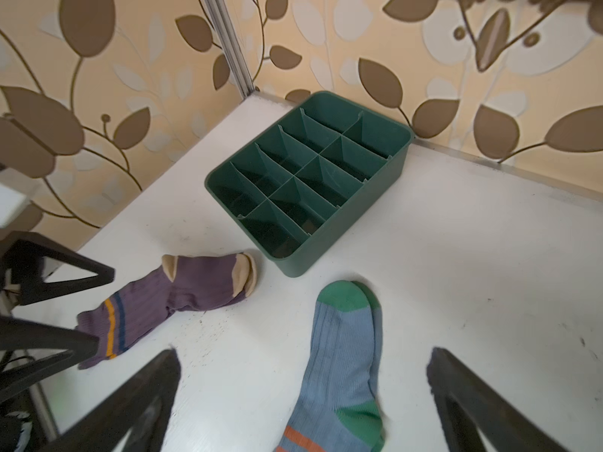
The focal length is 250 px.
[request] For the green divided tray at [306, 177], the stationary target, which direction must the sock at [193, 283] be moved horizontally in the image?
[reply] right
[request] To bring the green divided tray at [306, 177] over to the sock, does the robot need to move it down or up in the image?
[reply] down
